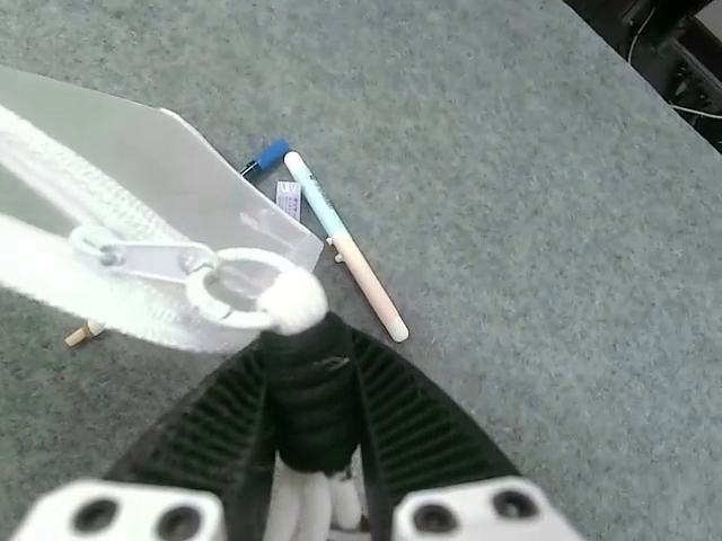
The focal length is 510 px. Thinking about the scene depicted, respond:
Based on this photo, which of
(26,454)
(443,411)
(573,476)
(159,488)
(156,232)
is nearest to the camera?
(159,488)

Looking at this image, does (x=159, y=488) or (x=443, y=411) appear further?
(x=443, y=411)

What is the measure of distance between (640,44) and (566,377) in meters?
1.418

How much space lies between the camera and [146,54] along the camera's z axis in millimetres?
336

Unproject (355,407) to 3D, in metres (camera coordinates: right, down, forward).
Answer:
(0.000, 0.030, 0.109)

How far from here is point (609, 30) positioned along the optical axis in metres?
1.370

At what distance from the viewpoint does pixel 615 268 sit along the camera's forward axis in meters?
0.381

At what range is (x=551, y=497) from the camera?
325 mm

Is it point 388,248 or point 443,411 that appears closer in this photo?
point 443,411

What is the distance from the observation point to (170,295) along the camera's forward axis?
115 mm

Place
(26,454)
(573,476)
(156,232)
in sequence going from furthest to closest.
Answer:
(573,476)
(26,454)
(156,232)

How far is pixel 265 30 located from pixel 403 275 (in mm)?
197

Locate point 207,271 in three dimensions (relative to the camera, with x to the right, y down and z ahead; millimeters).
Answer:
(-33, 1, 114)

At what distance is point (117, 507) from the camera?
7.2 cm

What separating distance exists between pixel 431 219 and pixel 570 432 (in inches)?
6.62

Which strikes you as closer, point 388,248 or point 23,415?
point 23,415

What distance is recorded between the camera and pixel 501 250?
362 mm

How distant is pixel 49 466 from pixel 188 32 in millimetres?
278

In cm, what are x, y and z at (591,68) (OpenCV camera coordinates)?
(19.6, -16.5, 42.7)

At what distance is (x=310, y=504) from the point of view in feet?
0.362

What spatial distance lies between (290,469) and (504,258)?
282mm

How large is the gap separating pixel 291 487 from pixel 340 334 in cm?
3.4

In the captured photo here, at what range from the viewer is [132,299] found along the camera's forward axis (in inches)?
4.53
